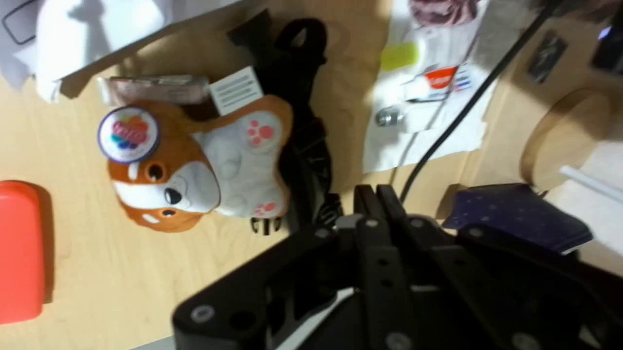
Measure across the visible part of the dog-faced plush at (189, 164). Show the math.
Actual size ≈ 11.1 cm
Edges: (108, 168), (277, 161)
Size in the image = √((277 − 108)² + (168 − 161)²) = 169 px
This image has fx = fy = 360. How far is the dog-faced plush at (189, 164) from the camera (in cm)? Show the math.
Distance from the camera = focal length × actual size ÷ size in the image = 360 × 11.1 ÷ 169 = 23.6 cm
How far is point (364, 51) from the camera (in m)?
0.322
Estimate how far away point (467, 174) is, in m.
0.489
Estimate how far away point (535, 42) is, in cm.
40.3
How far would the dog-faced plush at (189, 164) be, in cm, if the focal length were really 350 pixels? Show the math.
Distance from the camera = focal length × actual size ÷ size in the image = 350 × 11.1 ÷ 169 = 23.0 cm
